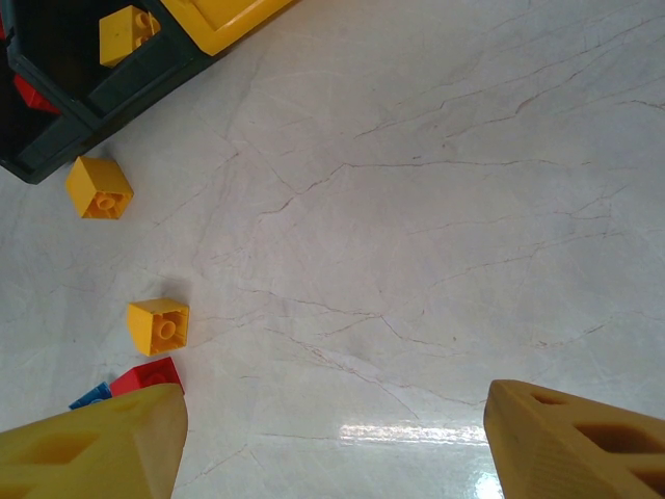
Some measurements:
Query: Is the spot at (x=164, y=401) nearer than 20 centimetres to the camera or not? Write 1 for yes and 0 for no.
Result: 1
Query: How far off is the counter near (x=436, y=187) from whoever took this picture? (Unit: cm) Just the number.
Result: 20.2
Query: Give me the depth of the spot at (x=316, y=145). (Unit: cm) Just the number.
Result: 23.9
